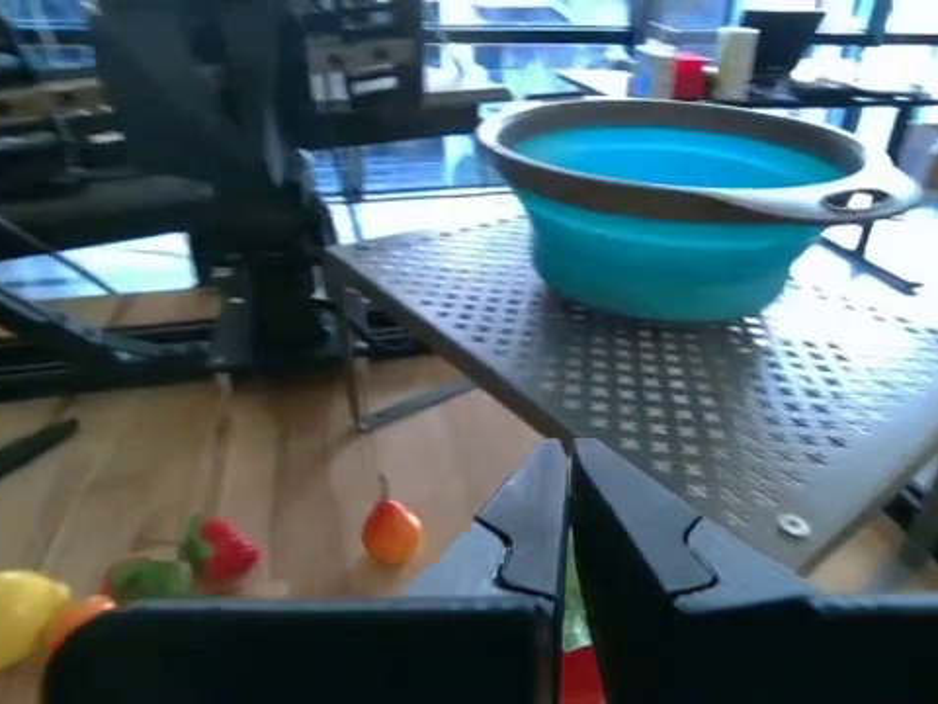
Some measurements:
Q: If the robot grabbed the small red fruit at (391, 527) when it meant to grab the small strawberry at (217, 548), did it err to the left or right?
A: right
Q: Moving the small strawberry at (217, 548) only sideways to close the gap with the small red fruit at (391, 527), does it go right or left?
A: right
